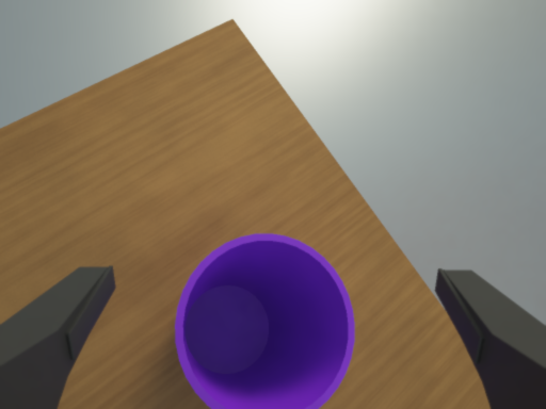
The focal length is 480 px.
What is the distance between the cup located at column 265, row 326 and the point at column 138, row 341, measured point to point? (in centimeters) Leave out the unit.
6.8

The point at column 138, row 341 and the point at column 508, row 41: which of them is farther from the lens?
point at column 508, row 41

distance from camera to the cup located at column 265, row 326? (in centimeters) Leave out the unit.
26.7

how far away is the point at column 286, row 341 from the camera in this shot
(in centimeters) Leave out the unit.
24.6

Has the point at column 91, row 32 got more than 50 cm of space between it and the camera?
Nope

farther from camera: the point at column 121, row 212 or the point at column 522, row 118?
point at column 522, row 118

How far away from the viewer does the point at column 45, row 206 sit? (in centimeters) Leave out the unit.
25.1

